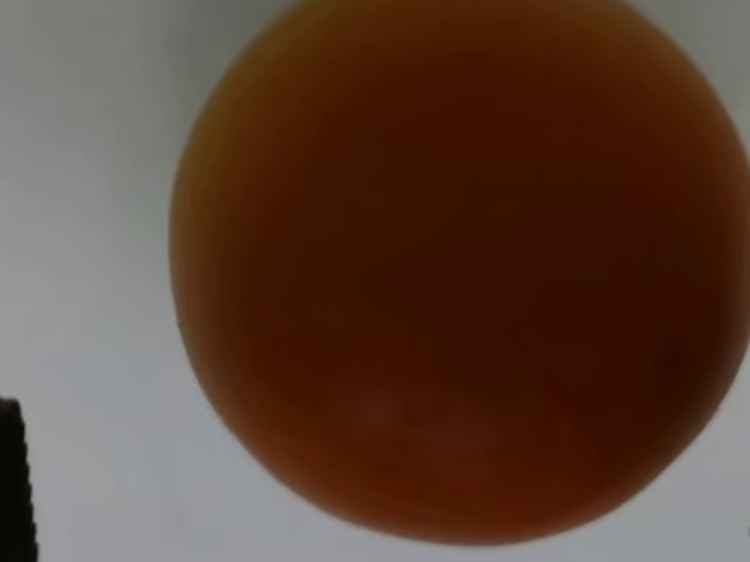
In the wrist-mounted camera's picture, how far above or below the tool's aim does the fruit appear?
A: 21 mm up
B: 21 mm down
A
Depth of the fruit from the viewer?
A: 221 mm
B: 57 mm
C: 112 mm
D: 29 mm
C
